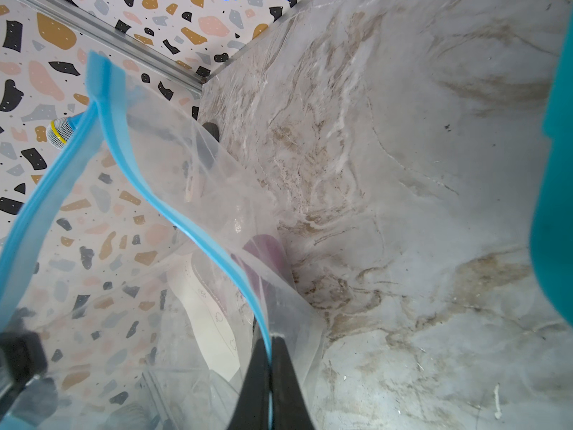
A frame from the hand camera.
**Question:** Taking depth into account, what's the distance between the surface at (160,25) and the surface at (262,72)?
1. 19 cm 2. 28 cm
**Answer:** 2.

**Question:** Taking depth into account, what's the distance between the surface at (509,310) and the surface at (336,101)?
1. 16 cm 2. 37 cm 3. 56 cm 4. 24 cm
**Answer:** 4.

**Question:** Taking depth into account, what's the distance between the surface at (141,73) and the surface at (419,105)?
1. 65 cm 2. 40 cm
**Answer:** 1.

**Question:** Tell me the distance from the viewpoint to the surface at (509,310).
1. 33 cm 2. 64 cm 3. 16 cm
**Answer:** 3.

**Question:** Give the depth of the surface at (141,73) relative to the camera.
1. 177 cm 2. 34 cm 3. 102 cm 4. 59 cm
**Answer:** 4.

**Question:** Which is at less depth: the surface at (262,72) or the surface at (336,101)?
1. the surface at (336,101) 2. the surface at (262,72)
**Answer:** 1.

